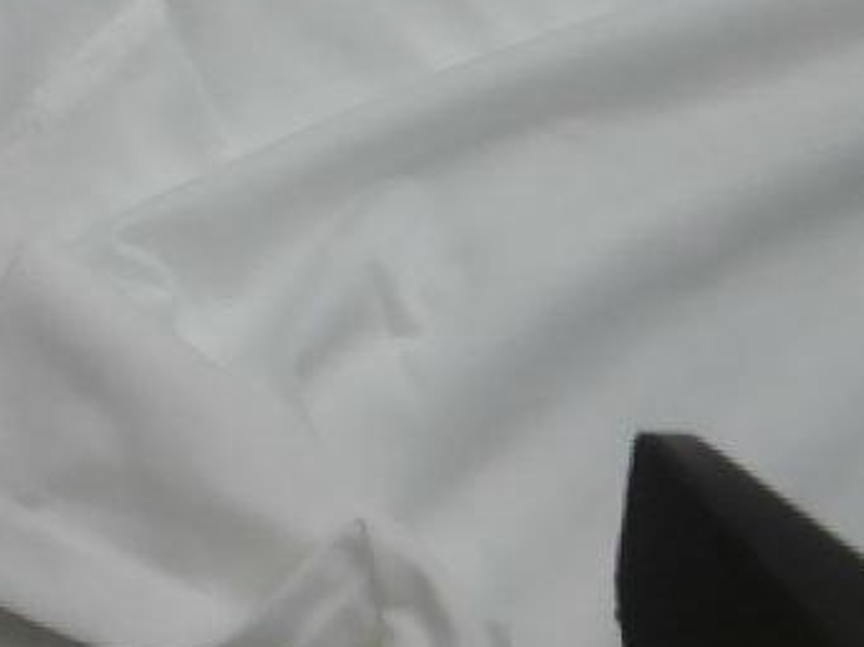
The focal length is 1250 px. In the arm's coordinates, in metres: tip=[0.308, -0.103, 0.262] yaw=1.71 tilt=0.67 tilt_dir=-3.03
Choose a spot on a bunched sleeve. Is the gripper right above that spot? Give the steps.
Bunched sleeve: at (324, 620)
Where the gripper would land: (260, 564)
Gap right in the picture: about 0.014 m
Gap up in the picture: about -0.013 m
Picture right, in the arm's axes = (cos(yaw), sin(yaw)) = (cos(1.71), sin(1.71)) = (-0.139, 0.990)
Picture up, in the arm's axes = (-sin(yaw), cos(yaw)) = (-0.990, -0.139)
Move = gap right * picture right + gap up * picture up = 0.014 * (-0.139, 0.990) + (-0.013) * (-0.990, -0.139) = (0.011, 0.016) m
Goal = tip + move = (0.308, -0.103) + (0.011, 0.016) = (0.319, -0.087) m
Length of the move = sqrt(0.011^2 + 0.016^2) = 0.019 m
Lined up (within 0.02 m)? 0.019 < 0.02, so yes
